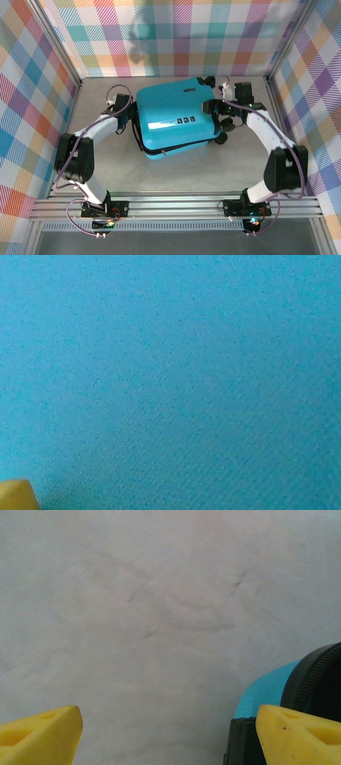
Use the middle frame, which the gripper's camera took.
Seen from the camera, the spot at [275, 403] lies at a depth of 9 centimetres.
Seen from the camera, the spot at [113, 321] lies at a depth of 12 centimetres.
Seen from the camera, the spot at [170, 448] lies at a depth of 10 centimetres.
Seen from the camera, the spot at [265, 368] lies at a depth of 9 centimetres.
Seen from the camera, the spot at [287, 396] lies at a depth of 9 centimetres.
Seen from the camera, the spot at [105, 480] lies at a depth of 10 centimetres.
By my estimate, the spot at [173, 351] is 10 centimetres from the camera.
